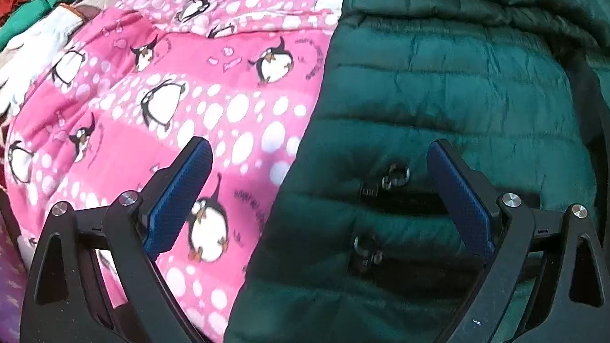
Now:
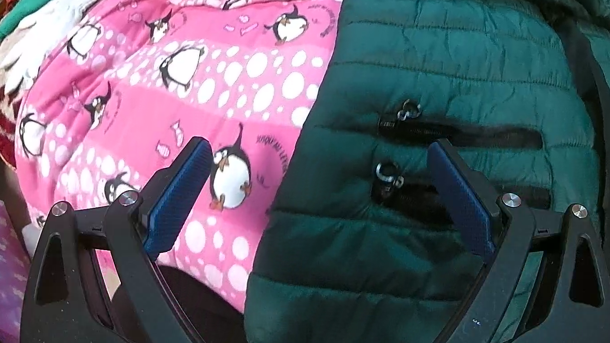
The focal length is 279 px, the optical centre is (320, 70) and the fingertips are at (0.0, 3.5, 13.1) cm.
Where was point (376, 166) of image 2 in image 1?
[354, 240]
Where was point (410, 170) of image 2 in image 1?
[392, 242]
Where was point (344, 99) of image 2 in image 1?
[326, 160]
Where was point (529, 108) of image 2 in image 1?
[529, 167]
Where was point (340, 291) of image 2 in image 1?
out of view
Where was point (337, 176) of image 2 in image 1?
[313, 247]
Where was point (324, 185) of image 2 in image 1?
[299, 254]
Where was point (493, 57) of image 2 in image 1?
[495, 106]
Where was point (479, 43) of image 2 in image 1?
[480, 91]
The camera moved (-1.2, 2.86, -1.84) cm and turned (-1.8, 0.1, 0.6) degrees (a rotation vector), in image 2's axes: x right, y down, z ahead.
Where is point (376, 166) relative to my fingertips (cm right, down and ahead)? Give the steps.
Match in image 1: (354, 240)
Lens distortion: too large to triangulate
Estimated depth ~ 14.1 cm
Right of the camera ~ 3.0 cm
Down from the camera ~ 5.2 cm
From the fingertips = (right, down, depth) - fingertips = (3.0, 5.2, 14.1) - (0.0, 3.5, 13.1) = (3.0, 1.7, 1.0) cm
Between the fingers? no
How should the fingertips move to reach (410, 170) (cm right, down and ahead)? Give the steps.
Match in image 1: (392, 242)
Lens distortion: too large to triangulate
Estimated depth ~ 13.9 cm
Right of the camera ~ 4.9 cm
Down from the camera ~ 5.5 cm
From the fingertips = (right, down, depth) - fingertips = (4.9, 5.5, 13.9) - (0.0, 3.5, 13.1) = (4.9, 2.0, 0.8) cm
Between the fingers? no
